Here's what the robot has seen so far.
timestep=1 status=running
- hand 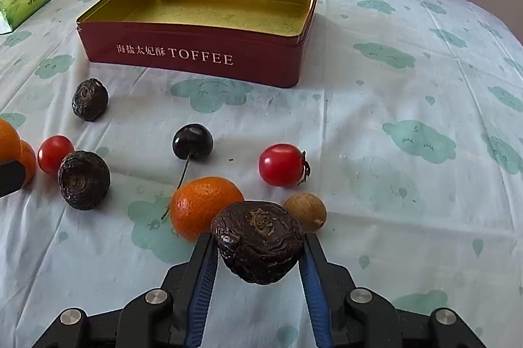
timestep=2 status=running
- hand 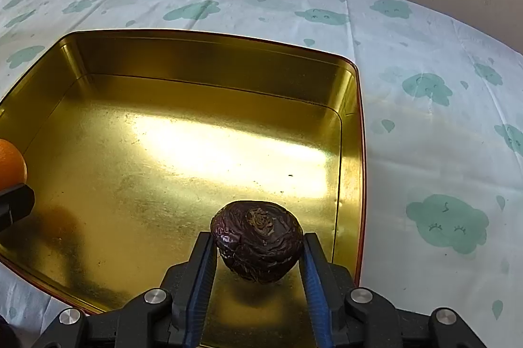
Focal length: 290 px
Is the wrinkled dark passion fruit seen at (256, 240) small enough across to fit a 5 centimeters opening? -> Yes.
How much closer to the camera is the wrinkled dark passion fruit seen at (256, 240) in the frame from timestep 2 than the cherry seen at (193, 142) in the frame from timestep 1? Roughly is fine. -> 8 centimeters.
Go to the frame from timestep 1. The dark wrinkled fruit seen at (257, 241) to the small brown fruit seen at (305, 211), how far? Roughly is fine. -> 6 centimeters.
